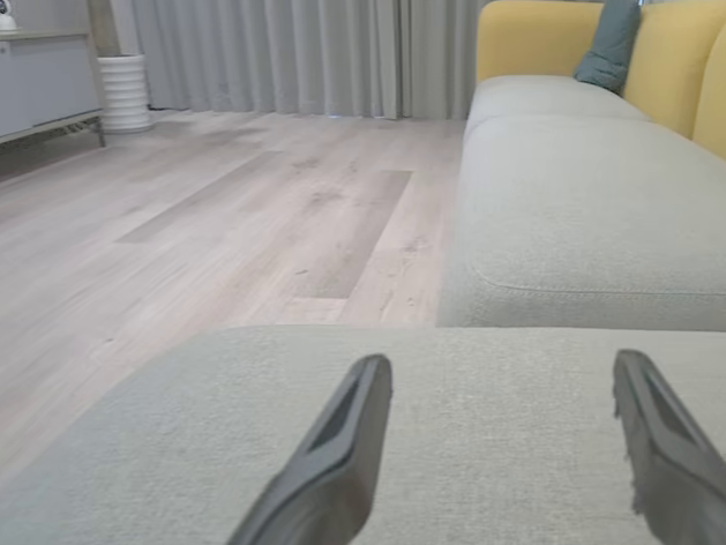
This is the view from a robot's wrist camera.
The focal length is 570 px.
**Question:** Depth estimate for the point at (327, 12), please.
(A) 143 inches
(B) 258 inches
(C) 467 inches
**Answer:** (A) 143 inches

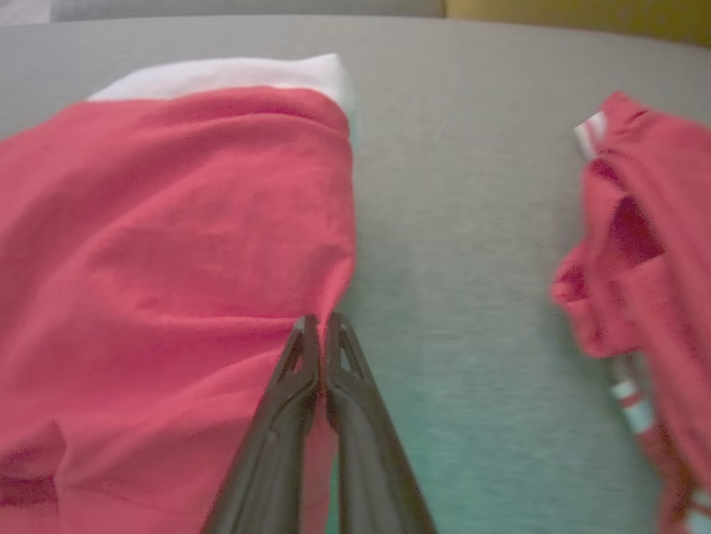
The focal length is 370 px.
**Question:** Depth estimate for the point at (615, 70), please.
(A) 11 inches
(B) 31 inches
(C) 7 inches
(D) 19 inches
**Answer:** (A) 11 inches

